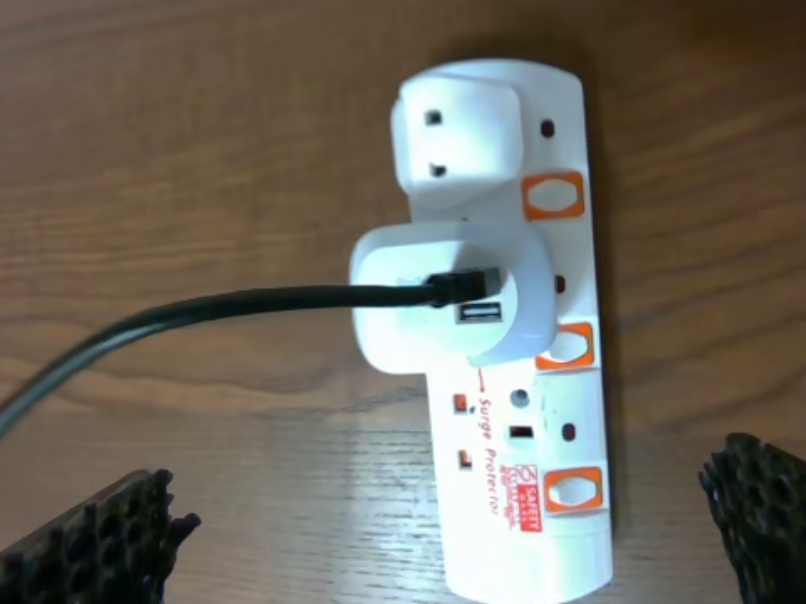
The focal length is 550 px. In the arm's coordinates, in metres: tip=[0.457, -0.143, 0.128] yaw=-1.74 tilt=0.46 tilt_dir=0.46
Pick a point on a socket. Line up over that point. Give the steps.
Socket: pixel (518, 336)
Where the gripper would land: (504, 377)
Gap right in the image ≈ 0.008 m
Gap up in the image ≈ 0.020 m
Image right, in the arm's axes = (cos(yaw), sin(yaw)) = (cos(-1.74), sin(-1.74)) = (-0.168, -0.986)
Image up, in the arm's axes = (-sin(yaw), cos(yaw)) = (0.986, -0.168)
Move = gap right × image right + gap up × image up = 0.008 × (-0.168, -0.986) + 0.020 × (0.986, -0.168) = (0.018, -0.011) m
New position = tip + move = (0.457, -0.143) + (0.018, -0.011) = (0.475, -0.154) m
Length of the move = √(0.018² + (-0.011)²) = 0.021 m
Lined up before the move (within 0.02 m)? 0.021 ≥ 0.02, so no
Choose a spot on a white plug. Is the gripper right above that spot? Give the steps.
White plug: pixel (459, 124)
Where the gripper would land: (504, 377)
Gap right in the image ≈ -0.016 m
Gap up in the image ≈ 0.091 m
Image right, in the arm's axes = (cos(yaw), sin(yaw)) = (cos(-1.74), sin(-1.74)) = (-0.168, -0.986)
Image up, in the arm's axes = (-sin(yaw), cos(yaw)) = (0.986, -0.168)
Move = gap right × image right + gap up × image up = -0.016 × (-0.168, -0.986) + 0.091 × (0.986, -0.168) = (0.092, 0.000) m
New position = tip + move = (0.457, -0.143) + (0.092, 0.000) = (0.549, -0.143) m
Length of the move = √(0.092² + 0.000²) = 0.092 m
Lined up (within 0.02 m)? 0.092 ≥ 0.02, so no
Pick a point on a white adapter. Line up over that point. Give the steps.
White adapter: pixel (412, 339)
Where the gripper would land: (504, 377)
Gap right in the image ≈ -0.025 m
Gap up in the image ≈ 0.017 m
Image right, in the arm's axes = (cos(yaw), sin(yaw)) = (cos(-1.74), sin(-1.74)) = (-0.168, -0.986)
Image up, in the arm's axes = (-sin(yaw), cos(yaw)) = (0.986, -0.168)
Move = gap right × image right + gap up × image up = -0.025 × (-0.168, -0.986) + 0.017 × (0.986, -0.168) = (0.021, 0.022) m
New position = tip + move = (0.457, -0.143) + (0.021, 0.022) = (0.478, -0.121) m
Length of the move = √(0.021² + 0.022²) = 0.030 m
Lined up before the move (within 0.02 m)? 0.030 ≥ 0.02, so no
